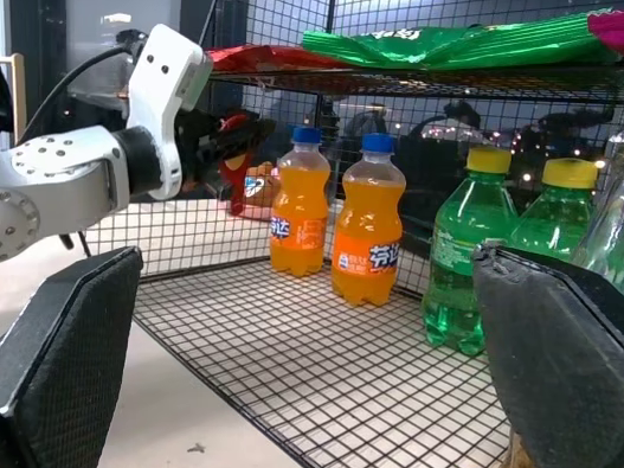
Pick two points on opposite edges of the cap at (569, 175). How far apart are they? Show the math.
Real span ≈ 2.0 cm
Edges: (568, 188), (572, 157)
Apparent span = √((572 - 568)² + (188 - 157)²) = 31 px
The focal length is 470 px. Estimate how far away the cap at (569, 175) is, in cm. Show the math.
Distance from the camera = focal length × real span / apparent span = 470 × 2.0 / 31 = 30.3 cm
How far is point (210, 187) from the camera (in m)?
0.37
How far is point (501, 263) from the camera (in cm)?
9.1
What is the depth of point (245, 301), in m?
0.43
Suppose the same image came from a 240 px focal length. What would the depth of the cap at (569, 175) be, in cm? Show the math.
Distance from the camera = focal length × real span / apparent span = 240 × 2.0 / 31 = 15.5 cm
